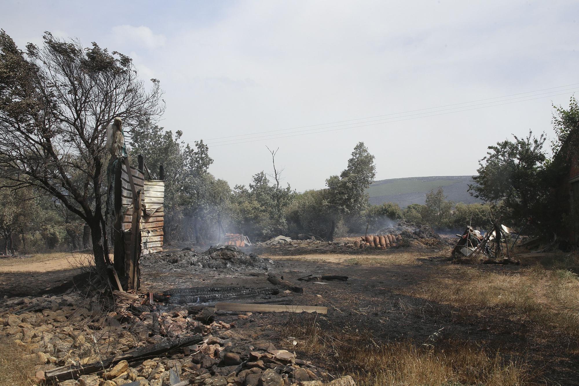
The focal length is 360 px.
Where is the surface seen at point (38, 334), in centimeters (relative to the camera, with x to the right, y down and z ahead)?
(-380, 214, 538)

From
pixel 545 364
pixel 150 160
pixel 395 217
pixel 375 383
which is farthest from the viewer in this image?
pixel 395 217

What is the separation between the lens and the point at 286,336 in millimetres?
5480

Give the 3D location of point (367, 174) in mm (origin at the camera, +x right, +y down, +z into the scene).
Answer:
(6491, -1529, 29594)

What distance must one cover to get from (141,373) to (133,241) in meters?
4.28

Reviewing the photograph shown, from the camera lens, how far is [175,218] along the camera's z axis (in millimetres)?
27719

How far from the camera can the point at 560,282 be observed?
9195mm

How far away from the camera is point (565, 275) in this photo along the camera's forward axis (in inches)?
386

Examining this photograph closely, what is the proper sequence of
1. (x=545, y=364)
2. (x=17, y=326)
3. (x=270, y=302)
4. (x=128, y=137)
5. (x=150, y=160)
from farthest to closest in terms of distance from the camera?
(x=150, y=160) > (x=128, y=137) > (x=270, y=302) > (x=17, y=326) > (x=545, y=364)

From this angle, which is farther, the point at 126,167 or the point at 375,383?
the point at 126,167

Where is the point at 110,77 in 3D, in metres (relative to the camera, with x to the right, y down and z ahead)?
(-6.05, -3.91, 12.05)

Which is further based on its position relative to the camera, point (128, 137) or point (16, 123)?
point (128, 137)

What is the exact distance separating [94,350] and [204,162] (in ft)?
84.2

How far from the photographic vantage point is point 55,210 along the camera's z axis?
29875mm

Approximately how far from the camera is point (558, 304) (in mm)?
7316

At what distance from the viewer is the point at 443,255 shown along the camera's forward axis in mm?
18312

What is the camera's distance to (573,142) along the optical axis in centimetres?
1266

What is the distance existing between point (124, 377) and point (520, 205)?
19.2 metres

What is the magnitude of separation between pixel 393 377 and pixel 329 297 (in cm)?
514

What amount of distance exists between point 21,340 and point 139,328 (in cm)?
159

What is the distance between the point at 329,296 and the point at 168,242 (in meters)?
19.8

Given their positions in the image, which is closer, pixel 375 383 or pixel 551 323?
pixel 375 383

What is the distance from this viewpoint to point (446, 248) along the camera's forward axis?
21.5 metres
